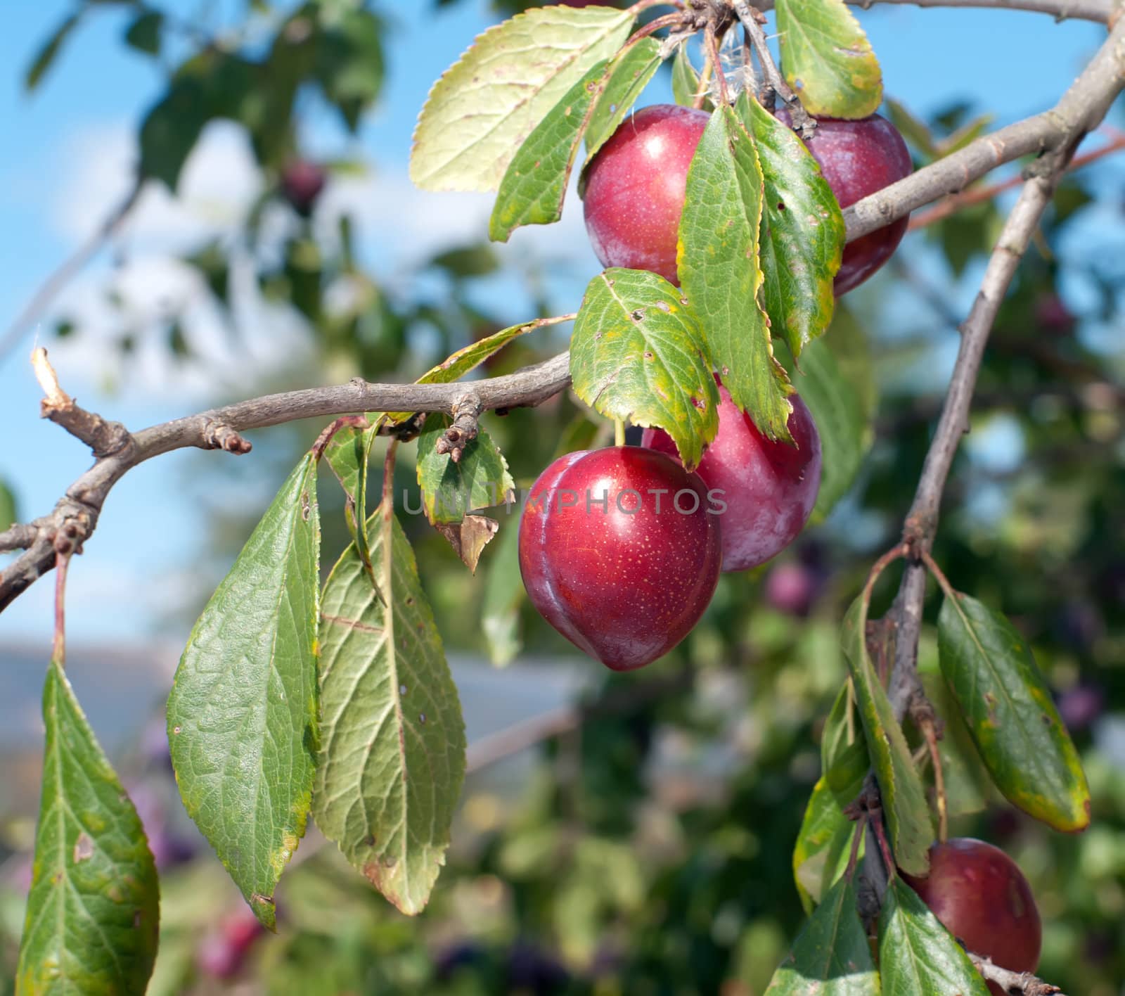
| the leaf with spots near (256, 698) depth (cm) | 30.0 |
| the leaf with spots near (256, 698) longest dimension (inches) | 3.4 |
